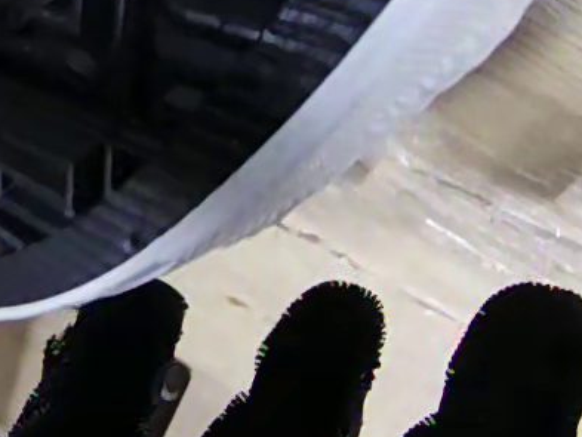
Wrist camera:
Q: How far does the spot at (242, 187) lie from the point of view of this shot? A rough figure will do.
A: 8 centimetres
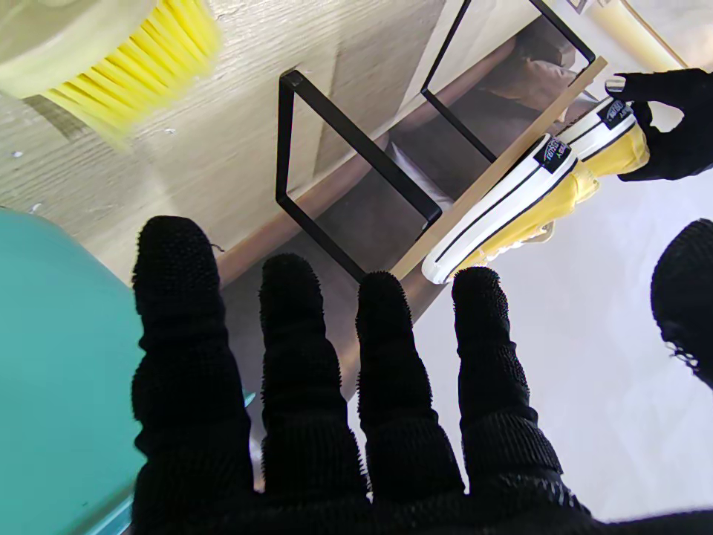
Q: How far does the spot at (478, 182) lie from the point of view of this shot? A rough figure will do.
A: 31 centimetres
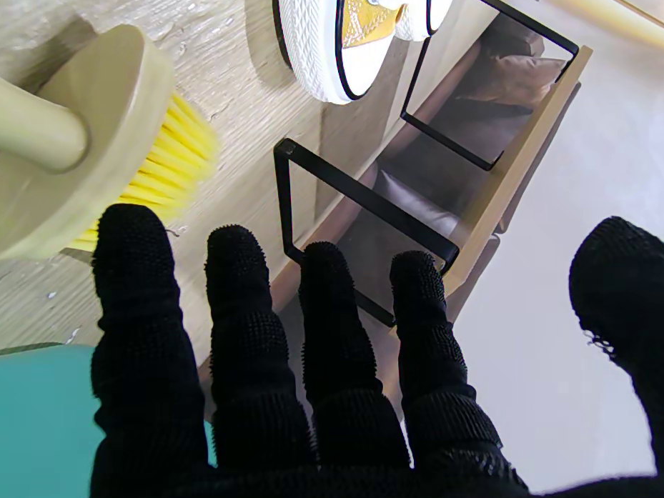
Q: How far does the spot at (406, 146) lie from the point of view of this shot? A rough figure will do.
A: 59 centimetres
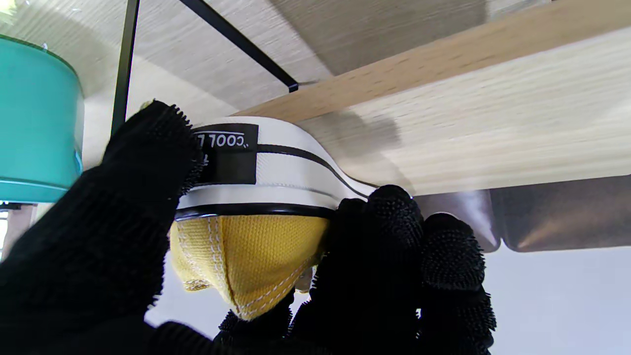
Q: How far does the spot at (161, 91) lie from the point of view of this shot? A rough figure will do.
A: 37 centimetres
